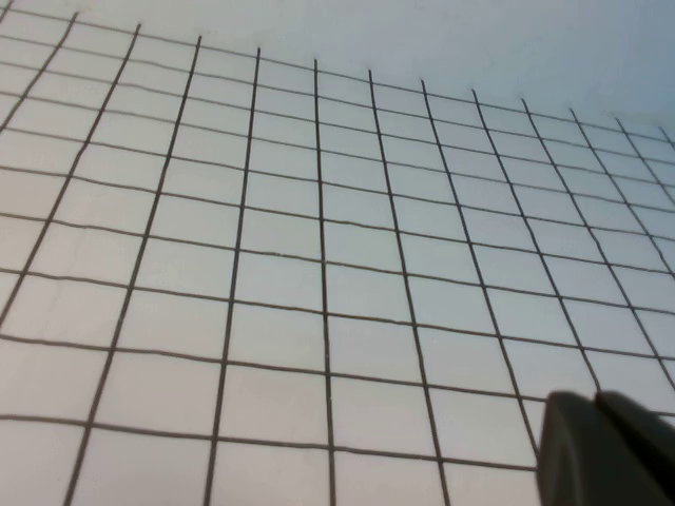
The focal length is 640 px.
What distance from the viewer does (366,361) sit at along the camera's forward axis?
318mm

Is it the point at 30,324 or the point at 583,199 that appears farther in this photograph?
the point at 583,199

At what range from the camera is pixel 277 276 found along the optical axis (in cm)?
34.4

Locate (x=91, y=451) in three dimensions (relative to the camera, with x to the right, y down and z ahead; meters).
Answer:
(-0.093, 0.075, 0.252)

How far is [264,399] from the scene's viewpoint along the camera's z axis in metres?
0.288

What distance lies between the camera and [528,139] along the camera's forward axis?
0.527 m

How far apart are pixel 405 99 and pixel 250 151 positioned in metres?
0.166

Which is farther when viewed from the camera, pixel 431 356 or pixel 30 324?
pixel 431 356

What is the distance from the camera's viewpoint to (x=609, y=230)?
0.458 m

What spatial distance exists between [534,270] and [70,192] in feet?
0.917

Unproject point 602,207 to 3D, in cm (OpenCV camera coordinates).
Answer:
(20.4, -4.0, 47.9)

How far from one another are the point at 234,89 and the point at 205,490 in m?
0.309

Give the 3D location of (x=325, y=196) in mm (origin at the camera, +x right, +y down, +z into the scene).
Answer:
(-2, -41, 405)

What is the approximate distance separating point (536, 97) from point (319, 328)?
36.5 centimetres

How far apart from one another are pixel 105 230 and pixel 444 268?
0.194 meters

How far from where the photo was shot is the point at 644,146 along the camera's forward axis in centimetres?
56.9

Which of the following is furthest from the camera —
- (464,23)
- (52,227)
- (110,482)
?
(464,23)

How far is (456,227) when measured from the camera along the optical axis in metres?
0.417

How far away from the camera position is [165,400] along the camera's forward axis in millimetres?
275

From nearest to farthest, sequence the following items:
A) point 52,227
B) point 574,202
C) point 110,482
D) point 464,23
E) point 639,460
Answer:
point 639,460, point 110,482, point 52,227, point 574,202, point 464,23

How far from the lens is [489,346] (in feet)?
1.136

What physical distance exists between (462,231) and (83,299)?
0.769 feet

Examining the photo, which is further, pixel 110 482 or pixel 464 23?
pixel 464 23
